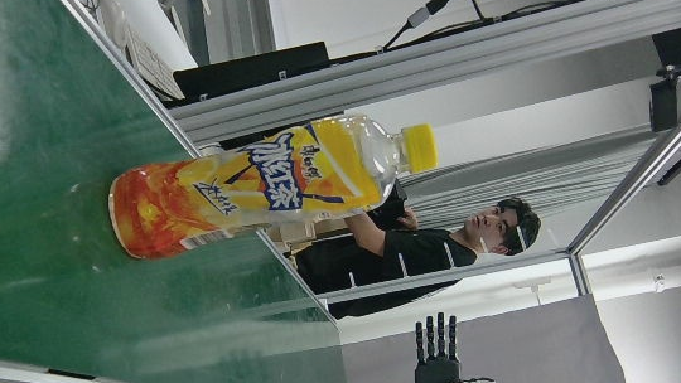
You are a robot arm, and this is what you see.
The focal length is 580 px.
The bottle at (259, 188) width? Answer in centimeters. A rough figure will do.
5 cm
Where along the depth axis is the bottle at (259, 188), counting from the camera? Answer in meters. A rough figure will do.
0.38 m
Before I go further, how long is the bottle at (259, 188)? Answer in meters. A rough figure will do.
0.19 m
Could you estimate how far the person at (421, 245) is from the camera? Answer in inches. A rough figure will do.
82 in
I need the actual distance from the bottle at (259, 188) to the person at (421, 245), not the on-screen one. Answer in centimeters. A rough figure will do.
179 cm
